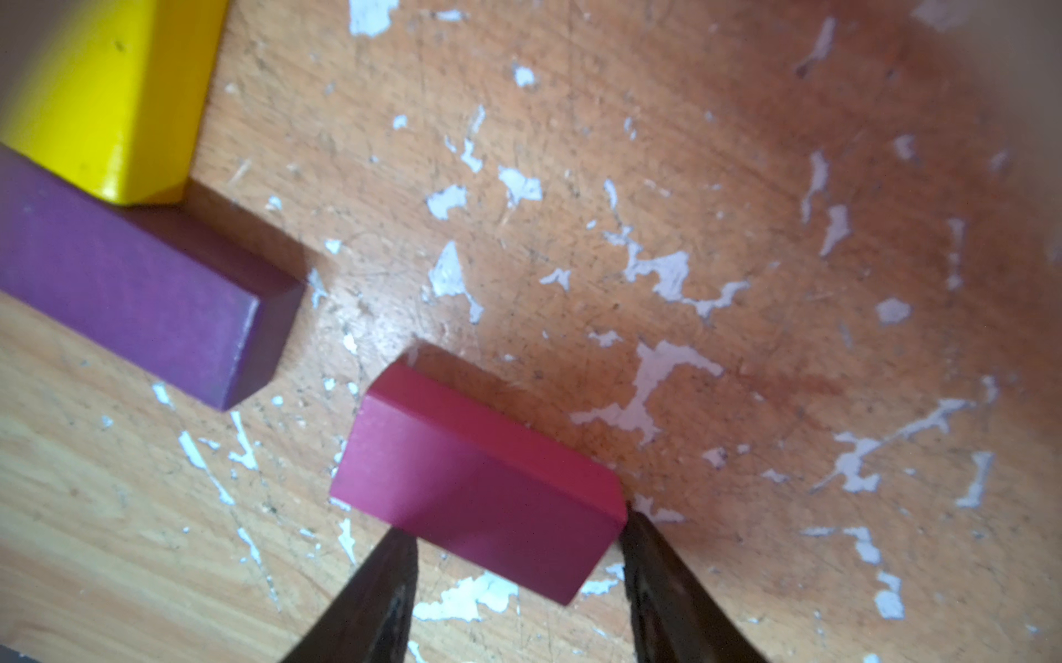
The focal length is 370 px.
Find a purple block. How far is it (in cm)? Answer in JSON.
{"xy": [131, 288], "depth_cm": 7.4}
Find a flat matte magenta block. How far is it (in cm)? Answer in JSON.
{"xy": [476, 475], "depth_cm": 7.9}
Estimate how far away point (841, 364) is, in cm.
8.4
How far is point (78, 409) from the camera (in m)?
0.104
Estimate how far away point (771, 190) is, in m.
0.076
